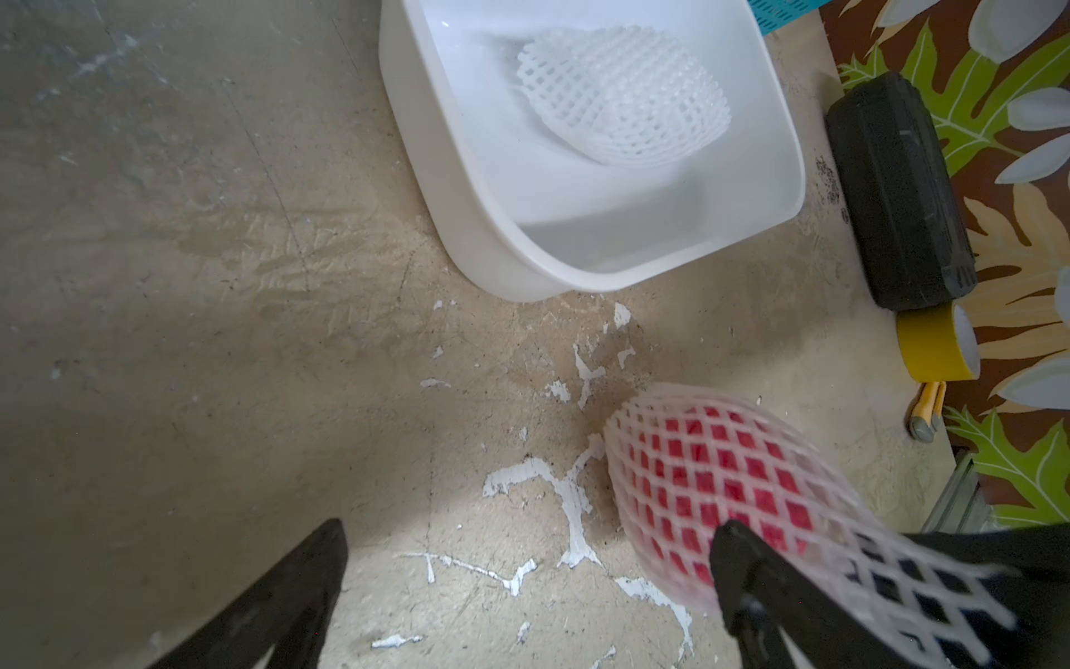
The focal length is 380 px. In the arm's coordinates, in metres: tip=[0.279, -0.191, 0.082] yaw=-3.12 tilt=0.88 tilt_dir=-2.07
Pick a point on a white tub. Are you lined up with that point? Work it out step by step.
White tub: pixel (548, 221)
Spot straight below the gripper: (443, 503)
Error right in the picture: about 0.048 m
Error up in the picture: about 0.131 m
Picture right, in the arm's axes = (cos(yaw), sin(yaw)) = (cos(-3.12), sin(-3.12)) = (-1.000, -0.022)
Picture up, in the arm's axes = (-sin(yaw), cos(yaw)) = (0.022, -1.000)
Move = error right * picture right + error up * picture up = 0.048 * (-1.000, -0.022) + 0.131 * (0.022, -1.000) = (-0.045, -0.132) m
Goal = tip + move = (0.279, -0.191) + (-0.045, -0.132) = (0.234, -0.323) m
Length of the move = sqrt((-0.045)^2 + (-0.132)^2) = 0.139 m
Lined up (within 0.02 m)? 0.139 >= 0.02, so no
